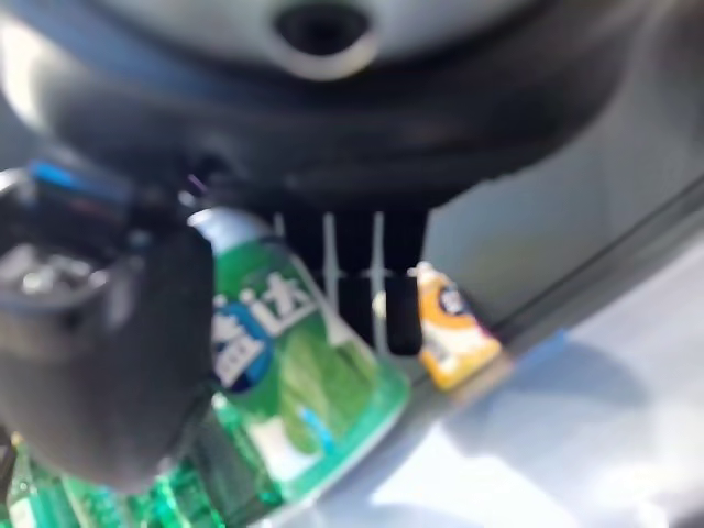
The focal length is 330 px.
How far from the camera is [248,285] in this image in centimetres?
7.7

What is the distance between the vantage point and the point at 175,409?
6.2cm

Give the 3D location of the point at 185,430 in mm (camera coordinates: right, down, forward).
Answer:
(-33, 31, 67)

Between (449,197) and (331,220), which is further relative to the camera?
(331,220)

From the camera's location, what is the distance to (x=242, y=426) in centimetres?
7.1

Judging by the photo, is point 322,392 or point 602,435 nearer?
point 322,392

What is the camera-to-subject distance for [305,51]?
0.04 m

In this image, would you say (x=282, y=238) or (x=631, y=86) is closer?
(x=282, y=238)

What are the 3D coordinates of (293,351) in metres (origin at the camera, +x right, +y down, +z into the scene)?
(-0.013, 0.017, 0.073)

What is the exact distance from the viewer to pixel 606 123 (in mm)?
248

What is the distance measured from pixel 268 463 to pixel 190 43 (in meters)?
0.08

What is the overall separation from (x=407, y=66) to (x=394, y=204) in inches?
1.11

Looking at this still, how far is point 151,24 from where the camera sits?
3.9 cm

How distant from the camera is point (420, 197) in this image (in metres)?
0.07

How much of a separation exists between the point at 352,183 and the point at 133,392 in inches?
1.99

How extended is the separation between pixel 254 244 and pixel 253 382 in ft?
0.11

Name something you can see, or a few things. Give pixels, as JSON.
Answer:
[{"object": "canister", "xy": [303, 380]}]

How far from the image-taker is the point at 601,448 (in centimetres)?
11.9
